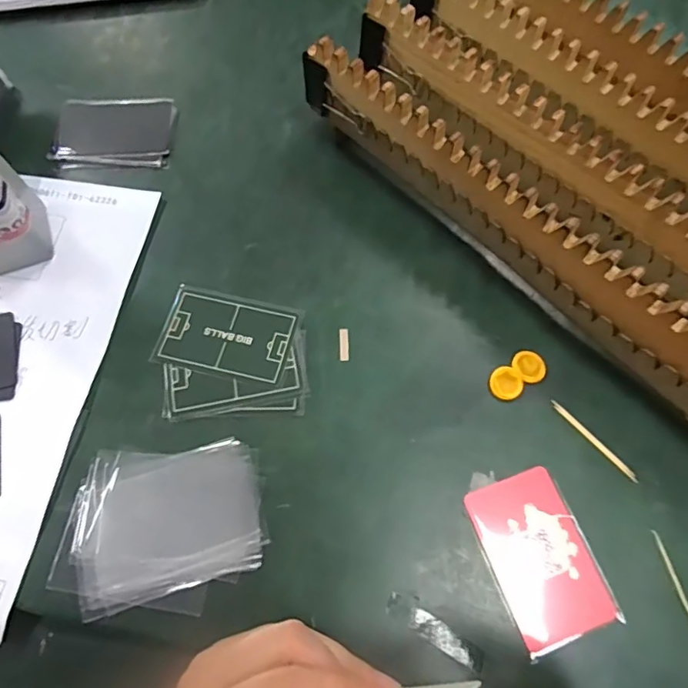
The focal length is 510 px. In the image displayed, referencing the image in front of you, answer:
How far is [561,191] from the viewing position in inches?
13.00

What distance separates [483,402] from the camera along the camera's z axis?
12.49 inches

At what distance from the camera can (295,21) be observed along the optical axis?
448 mm

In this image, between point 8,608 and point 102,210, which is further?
point 102,210

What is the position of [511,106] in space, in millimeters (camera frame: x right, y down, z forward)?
(106, -150, 320)

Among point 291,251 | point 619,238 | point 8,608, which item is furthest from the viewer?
point 291,251

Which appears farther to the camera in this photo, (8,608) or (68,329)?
(68,329)

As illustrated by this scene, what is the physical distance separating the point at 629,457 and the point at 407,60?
30.1 centimetres

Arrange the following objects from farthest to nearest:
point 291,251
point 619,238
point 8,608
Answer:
point 291,251 > point 619,238 > point 8,608

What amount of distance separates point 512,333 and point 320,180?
18.3 cm

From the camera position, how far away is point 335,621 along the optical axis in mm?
275

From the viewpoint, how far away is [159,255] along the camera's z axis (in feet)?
1.18

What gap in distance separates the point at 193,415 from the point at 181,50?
0.32 m

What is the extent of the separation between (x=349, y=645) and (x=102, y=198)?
0.34 m

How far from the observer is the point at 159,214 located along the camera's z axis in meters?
0.37

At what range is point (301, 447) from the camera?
30.8 cm

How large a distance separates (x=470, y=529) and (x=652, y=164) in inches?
10.30

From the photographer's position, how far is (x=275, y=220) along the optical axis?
1.214 feet

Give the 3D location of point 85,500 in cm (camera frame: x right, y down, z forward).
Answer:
(-14.9, 9.0, 29.1)

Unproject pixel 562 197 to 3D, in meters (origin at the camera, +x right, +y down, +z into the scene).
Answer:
(0.143, -0.096, 0.331)

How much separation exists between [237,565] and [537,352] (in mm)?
225

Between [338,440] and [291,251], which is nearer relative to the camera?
[338,440]

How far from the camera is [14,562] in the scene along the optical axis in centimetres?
28.4
